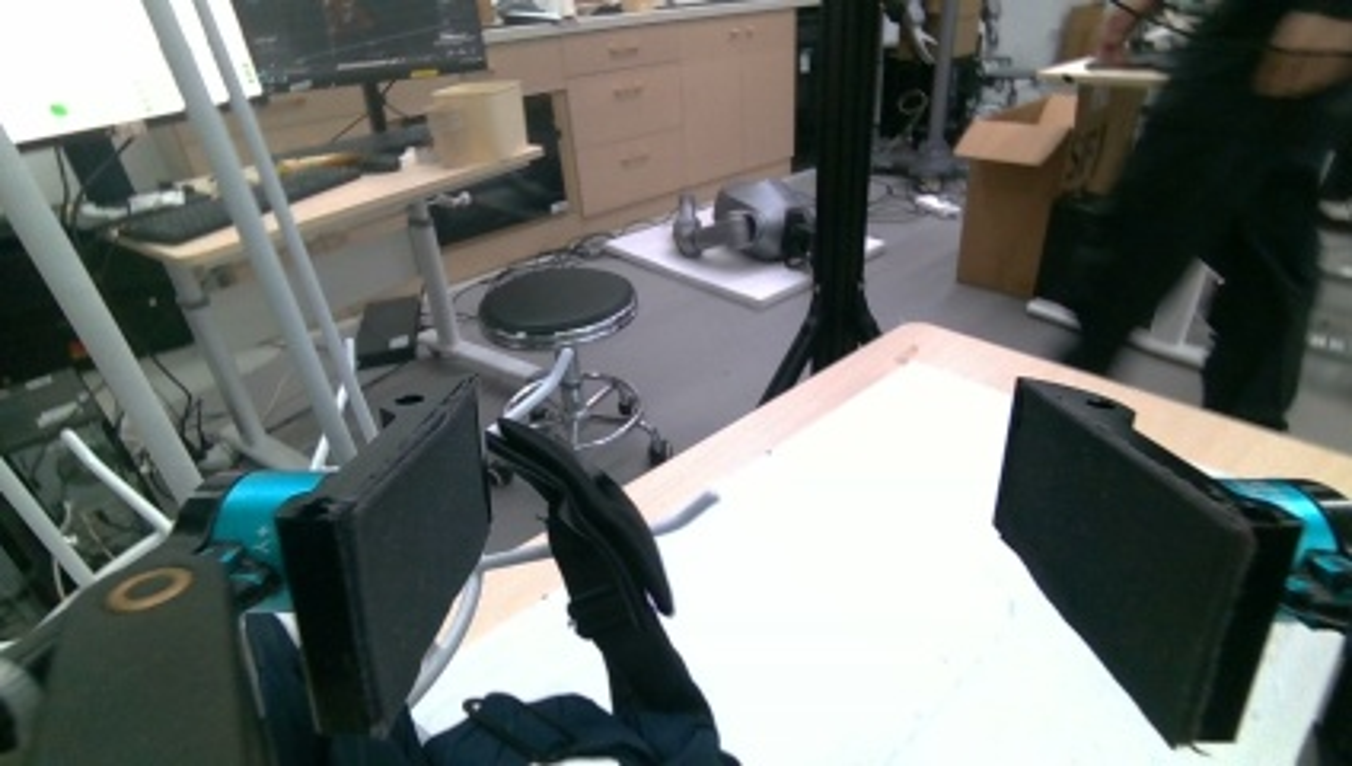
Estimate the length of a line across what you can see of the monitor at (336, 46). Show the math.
Physical span ≈ 50.7 cm
Edge pixels: (250, 46), (483, 46)
Span in the image = 483 - 250 = 233 px
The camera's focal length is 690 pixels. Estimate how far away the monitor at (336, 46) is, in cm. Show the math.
Depth = focal length · physical span / span in the image = 690 · 50.7 / 233 = 150.1 cm
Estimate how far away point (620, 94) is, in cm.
279.5
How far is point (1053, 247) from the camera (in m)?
1.998
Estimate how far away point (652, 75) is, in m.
2.853
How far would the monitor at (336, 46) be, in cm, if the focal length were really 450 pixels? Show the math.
Depth = focal length · physical span / span in the image = 450 · 50.7 / 233 = 97.9 cm
